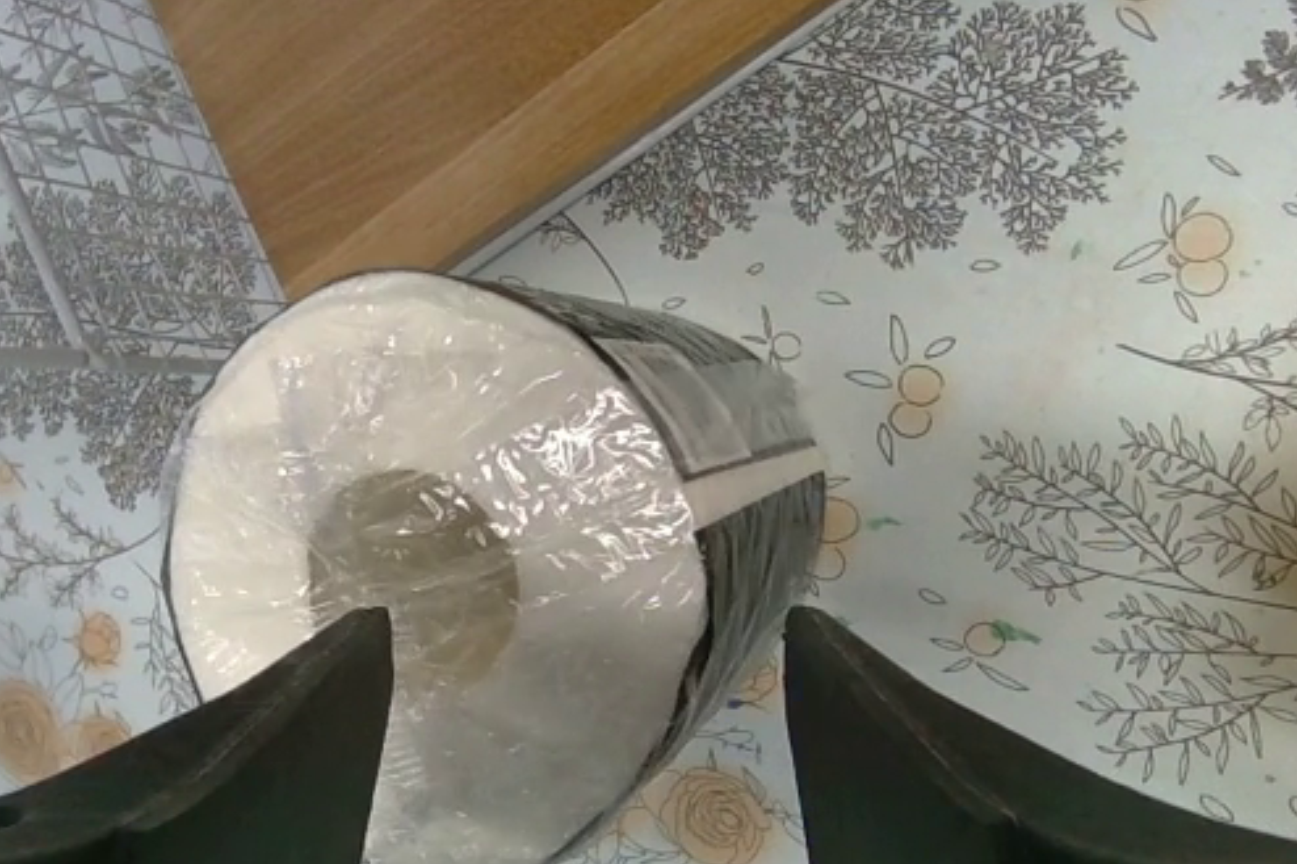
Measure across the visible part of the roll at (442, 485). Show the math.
Physical size: about 9.2 cm
Edges: (277, 320), (689, 733)
Apparent size = sqrt((689 - 277)^2 + (733 - 320)^2) = 583 px
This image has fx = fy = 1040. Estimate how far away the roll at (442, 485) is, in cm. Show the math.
Distance from the camera = focal length * physical size / apparent size = 1040 * 9.2 / 583 = 16.4 cm
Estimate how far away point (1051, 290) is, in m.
0.216
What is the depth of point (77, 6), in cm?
31.3
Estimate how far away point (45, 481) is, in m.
0.343
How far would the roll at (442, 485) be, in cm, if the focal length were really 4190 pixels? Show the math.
Distance from the camera = focal length * physical size / apparent size = 4190 * 9.2 / 583 = 66.1 cm
